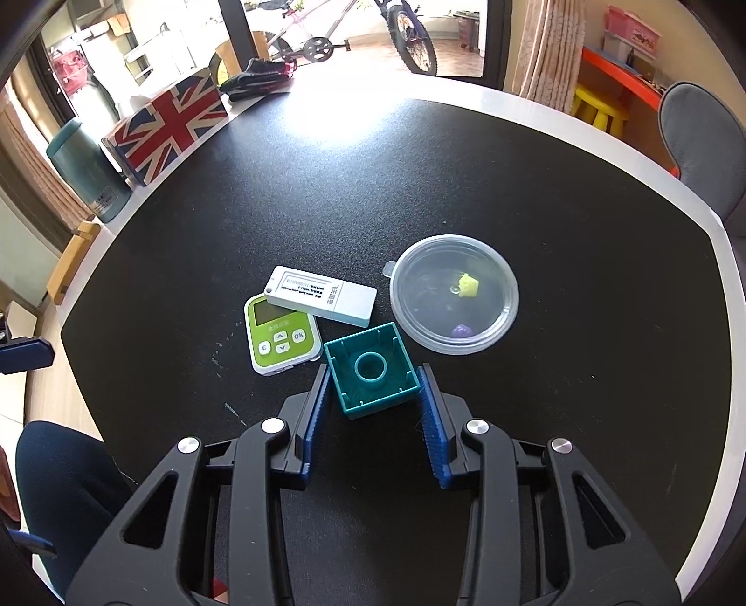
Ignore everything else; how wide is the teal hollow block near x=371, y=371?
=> Around 31 mm.
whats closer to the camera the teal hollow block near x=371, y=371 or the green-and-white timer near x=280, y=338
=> The teal hollow block.
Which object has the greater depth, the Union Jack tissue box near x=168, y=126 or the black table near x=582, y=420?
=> The Union Jack tissue box.
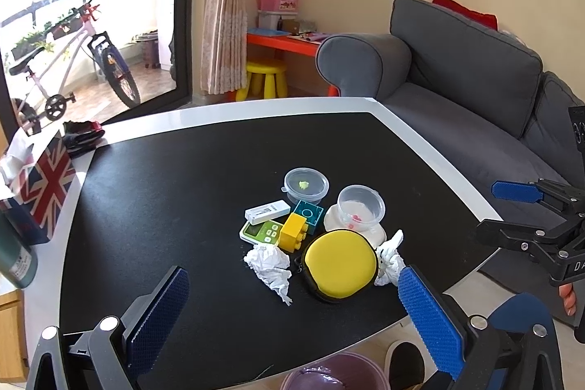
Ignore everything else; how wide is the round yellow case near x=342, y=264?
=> Around 77 mm.
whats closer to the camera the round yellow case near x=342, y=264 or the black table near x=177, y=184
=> The round yellow case.
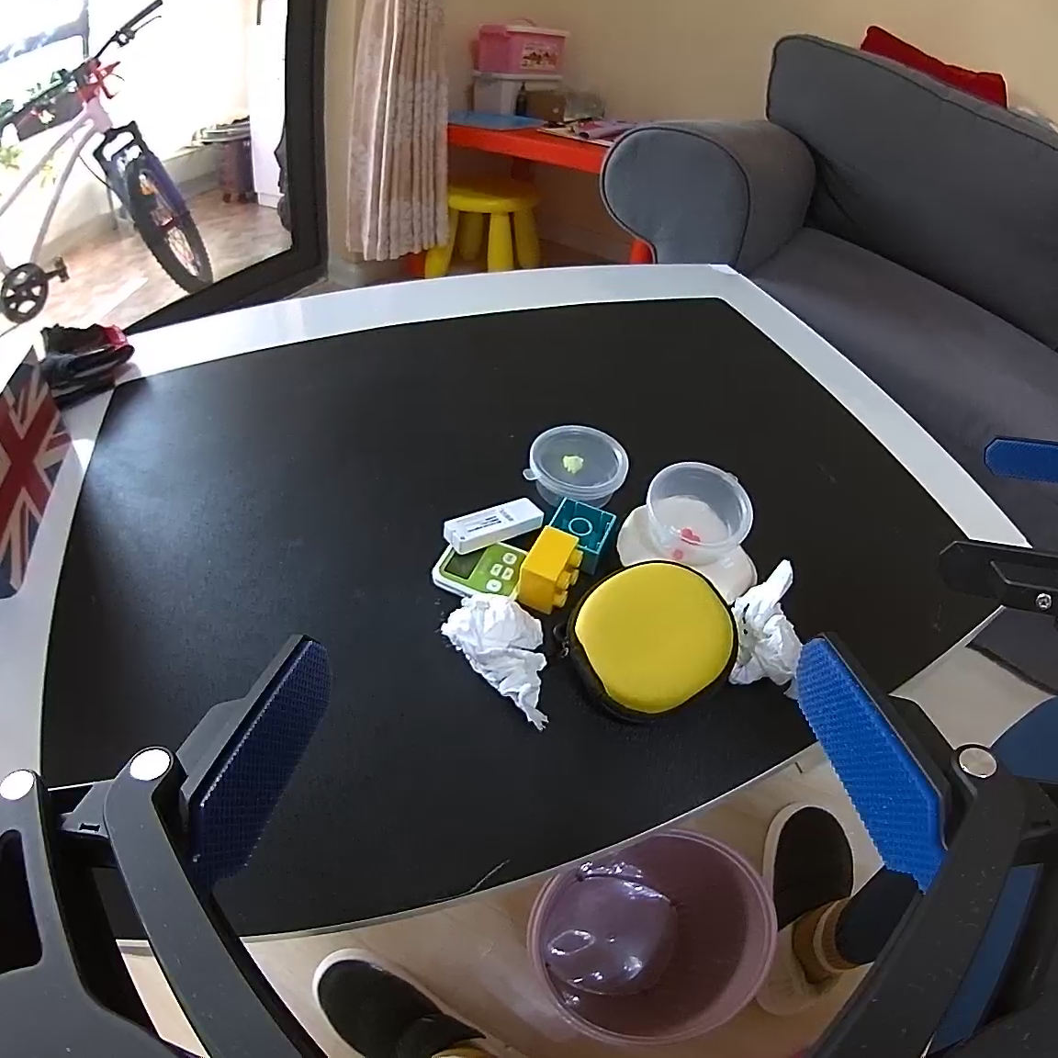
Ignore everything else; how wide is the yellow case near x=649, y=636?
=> Around 76 mm.
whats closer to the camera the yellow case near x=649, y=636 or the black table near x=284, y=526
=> The yellow case.
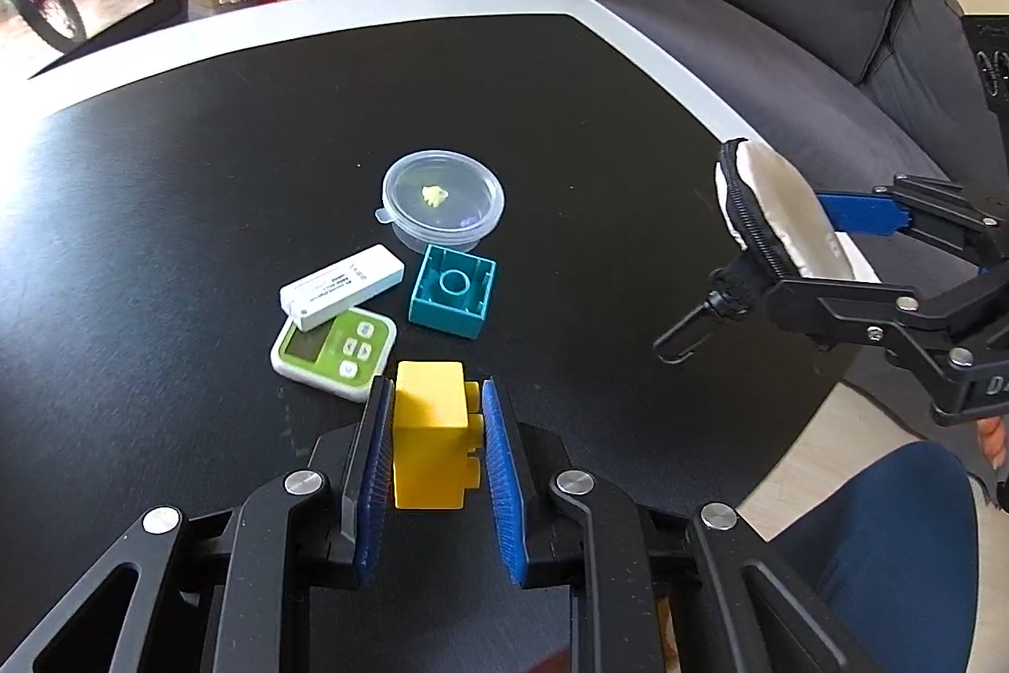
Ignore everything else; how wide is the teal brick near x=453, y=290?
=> Around 34 mm.
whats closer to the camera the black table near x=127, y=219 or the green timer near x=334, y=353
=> The green timer.
